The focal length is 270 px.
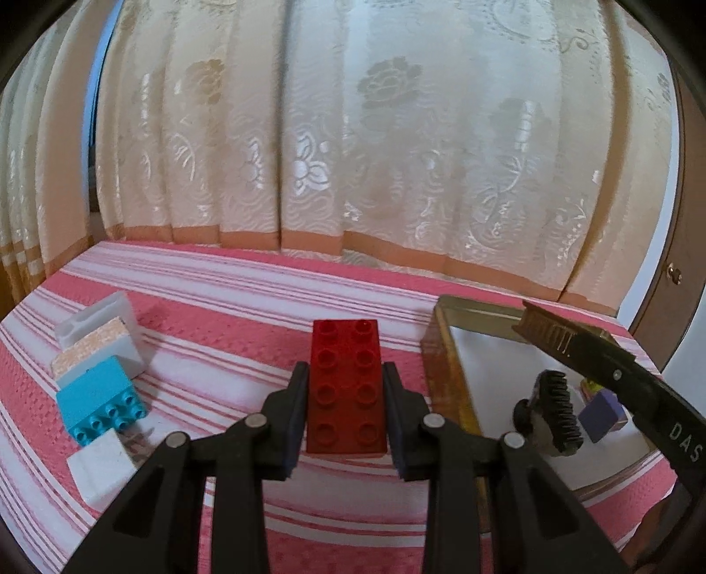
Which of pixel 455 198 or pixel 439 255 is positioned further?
pixel 439 255

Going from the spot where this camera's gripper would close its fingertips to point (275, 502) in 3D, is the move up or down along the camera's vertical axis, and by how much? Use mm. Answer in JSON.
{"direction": "down", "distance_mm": 78}

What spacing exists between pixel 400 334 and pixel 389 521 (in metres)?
0.183

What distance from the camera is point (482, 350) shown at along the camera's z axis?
24.6 cm

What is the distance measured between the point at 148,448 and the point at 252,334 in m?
0.139

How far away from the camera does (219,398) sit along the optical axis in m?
0.171

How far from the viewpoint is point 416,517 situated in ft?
0.385

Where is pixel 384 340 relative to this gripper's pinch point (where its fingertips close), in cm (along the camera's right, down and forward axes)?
(3.8, 0.2, 12.7)

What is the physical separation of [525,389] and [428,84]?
35.7 centimetres

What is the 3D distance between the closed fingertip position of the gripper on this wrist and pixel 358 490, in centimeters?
7.7

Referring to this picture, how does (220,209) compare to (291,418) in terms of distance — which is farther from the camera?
(220,209)

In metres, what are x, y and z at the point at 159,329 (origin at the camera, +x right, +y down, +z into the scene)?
(-0.180, 0.026, 0.215)

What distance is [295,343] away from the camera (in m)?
0.236

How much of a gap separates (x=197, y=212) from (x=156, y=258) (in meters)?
0.096

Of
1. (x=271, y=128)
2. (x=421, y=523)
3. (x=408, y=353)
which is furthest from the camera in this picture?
(x=271, y=128)

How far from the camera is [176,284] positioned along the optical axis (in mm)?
283

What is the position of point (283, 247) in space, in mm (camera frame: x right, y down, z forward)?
(-90, -79, 382)

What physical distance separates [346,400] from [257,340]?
152 millimetres

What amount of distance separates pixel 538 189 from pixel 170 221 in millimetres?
574

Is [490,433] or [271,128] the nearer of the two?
[490,433]

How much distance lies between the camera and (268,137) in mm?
284

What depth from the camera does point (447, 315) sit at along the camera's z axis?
25.3cm

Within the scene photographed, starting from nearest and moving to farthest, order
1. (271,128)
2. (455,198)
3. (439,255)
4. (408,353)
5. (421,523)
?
(421,523) → (408,353) → (271,128) → (455,198) → (439,255)

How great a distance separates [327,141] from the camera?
282 millimetres

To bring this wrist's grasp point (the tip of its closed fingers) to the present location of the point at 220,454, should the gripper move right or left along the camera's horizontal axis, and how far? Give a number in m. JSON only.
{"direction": "left", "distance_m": 0.034}

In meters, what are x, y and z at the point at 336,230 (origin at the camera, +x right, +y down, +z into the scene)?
(-0.012, -0.098, 0.361)

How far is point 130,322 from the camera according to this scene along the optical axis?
16.8cm
